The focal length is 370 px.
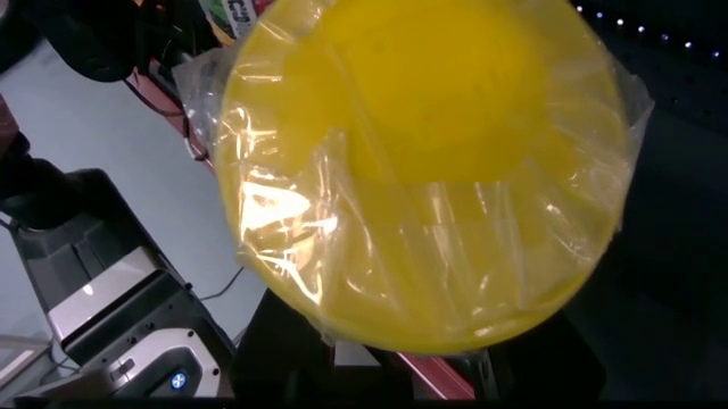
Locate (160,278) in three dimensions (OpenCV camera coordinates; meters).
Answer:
(-0.264, 0.101, 0.487)

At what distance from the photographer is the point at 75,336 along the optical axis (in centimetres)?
44.8

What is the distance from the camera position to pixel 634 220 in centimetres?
30.5

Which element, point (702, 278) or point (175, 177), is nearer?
point (702, 278)

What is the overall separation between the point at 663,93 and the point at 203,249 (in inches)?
56.75

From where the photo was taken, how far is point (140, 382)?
0.425m

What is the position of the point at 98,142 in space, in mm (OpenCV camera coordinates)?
(-1281, -294, 1798)

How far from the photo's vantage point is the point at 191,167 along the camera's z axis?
161.0 centimetres

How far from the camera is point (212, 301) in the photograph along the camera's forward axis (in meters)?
1.335

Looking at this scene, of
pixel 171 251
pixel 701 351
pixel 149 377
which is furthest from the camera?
pixel 171 251

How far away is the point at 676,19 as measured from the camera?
11.93 inches

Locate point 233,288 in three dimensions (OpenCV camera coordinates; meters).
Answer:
(-0.459, 0.309, 1.337)

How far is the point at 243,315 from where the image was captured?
1.282 metres

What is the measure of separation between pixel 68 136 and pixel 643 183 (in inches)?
91.43

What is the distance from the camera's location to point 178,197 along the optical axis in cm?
157.0

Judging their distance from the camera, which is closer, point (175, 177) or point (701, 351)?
point (701, 351)

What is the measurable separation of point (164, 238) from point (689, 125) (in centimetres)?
161.0

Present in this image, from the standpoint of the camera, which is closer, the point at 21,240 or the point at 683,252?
the point at 683,252

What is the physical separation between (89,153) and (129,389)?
177.7 centimetres

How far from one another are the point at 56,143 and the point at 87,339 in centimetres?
189.8

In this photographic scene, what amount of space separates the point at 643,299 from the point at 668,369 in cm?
4.9

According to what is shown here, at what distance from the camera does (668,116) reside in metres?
0.335

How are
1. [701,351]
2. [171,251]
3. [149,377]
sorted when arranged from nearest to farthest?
1. [701,351]
2. [149,377]
3. [171,251]
